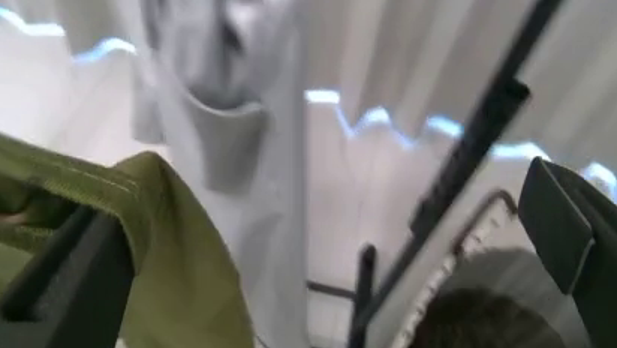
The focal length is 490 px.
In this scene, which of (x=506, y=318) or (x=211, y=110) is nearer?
(x=211, y=110)

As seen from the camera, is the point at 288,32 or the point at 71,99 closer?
the point at 288,32

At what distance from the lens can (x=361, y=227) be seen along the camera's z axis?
120.1 centimetres

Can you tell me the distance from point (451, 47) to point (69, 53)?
3.557 ft

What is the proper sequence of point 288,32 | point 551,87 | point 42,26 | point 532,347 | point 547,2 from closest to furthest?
point 288,32 < point 547,2 < point 532,347 < point 551,87 < point 42,26

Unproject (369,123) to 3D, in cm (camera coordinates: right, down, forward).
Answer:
(17.3, -14.4, 140.3)

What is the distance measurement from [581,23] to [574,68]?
0.131 meters

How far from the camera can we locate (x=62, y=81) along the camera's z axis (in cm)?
138.9

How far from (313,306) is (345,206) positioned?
28.2 cm

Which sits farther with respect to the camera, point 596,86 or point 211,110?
point 596,86

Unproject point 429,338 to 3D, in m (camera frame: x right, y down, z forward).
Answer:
(0.259, 0.354, 1.035)

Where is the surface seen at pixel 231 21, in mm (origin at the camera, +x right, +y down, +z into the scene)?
(-46, -90, 289)

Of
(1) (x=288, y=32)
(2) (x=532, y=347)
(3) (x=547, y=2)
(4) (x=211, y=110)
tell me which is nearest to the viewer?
(1) (x=288, y=32)

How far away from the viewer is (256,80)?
1.003 ft

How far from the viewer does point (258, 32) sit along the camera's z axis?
27.4cm

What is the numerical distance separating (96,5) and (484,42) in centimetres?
104.6

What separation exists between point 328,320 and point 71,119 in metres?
0.879

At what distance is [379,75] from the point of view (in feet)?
4.063

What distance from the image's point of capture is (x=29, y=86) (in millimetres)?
1365

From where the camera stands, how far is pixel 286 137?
34.5 centimetres

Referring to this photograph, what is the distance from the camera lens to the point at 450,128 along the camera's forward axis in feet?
4.577

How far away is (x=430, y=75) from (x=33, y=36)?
1189 millimetres

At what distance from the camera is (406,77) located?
1.224 metres
